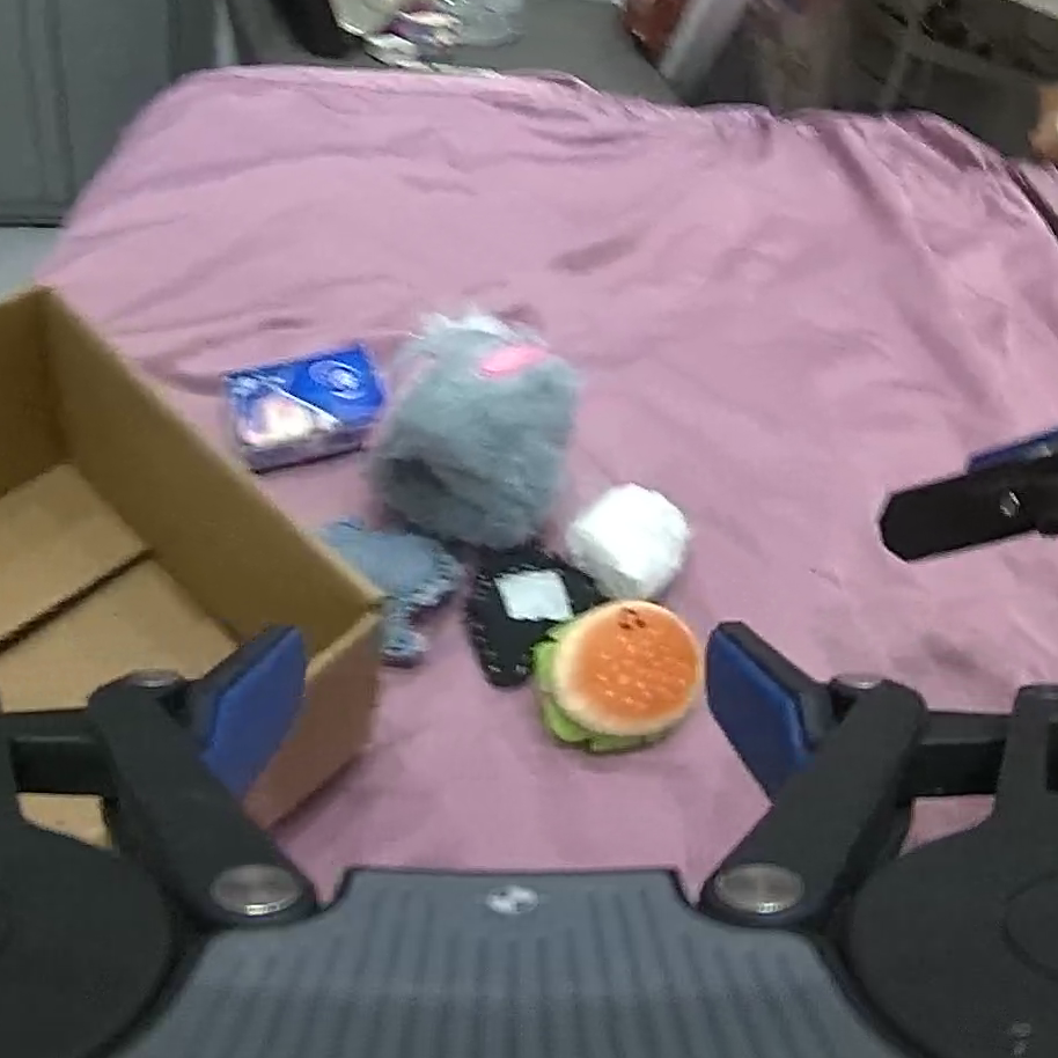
To fit around the grey fluffy plush at <476, 436>, the fingers should spread 6.8 centimetres.
The camera sees the white label at <534, 593> at a depth of 33.2 centimetres.
The segment joining the grey fluffy plush at <476, 436> and the white label at <534, 593> has a length of 6.6 centimetres.
The camera is separated from the grey fluffy plush at <476, 436> by 31.7 centimetres.
